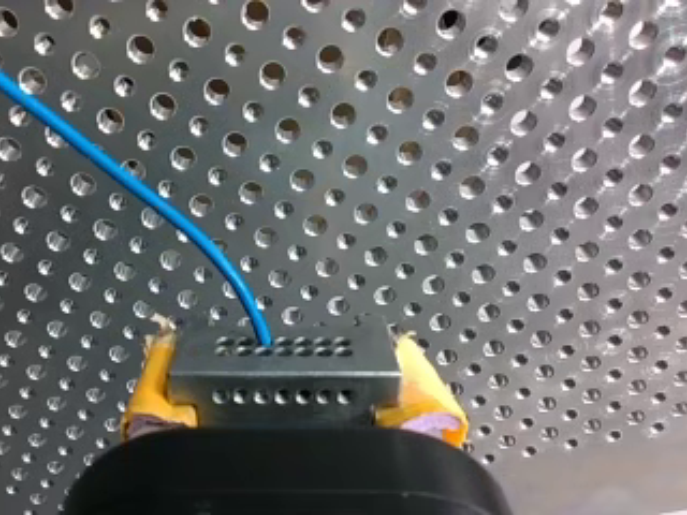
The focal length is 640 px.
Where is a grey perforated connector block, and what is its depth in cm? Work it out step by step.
Pixel: (312, 380)
Edge pixels: (169, 381), (397, 369)
Span in pixels = √((397 − 169)² + (381 − 369)²) = 228 px
Physical span ≈ 4.0 cm
Distance = focal length × physical span ÷ span in pixels = 640 × 4.0 ÷ 228 = 11.2 cm
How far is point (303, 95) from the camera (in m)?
0.227
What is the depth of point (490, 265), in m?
0.260
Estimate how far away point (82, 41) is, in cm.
21.5
